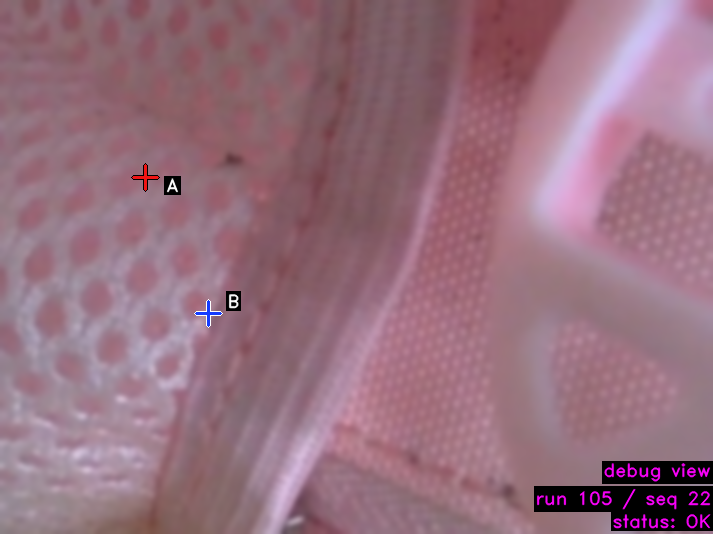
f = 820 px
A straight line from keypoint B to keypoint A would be 1.4 centimetres long.
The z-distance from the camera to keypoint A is 7.3 centimetres.
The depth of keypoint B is 7.4 centimetres.
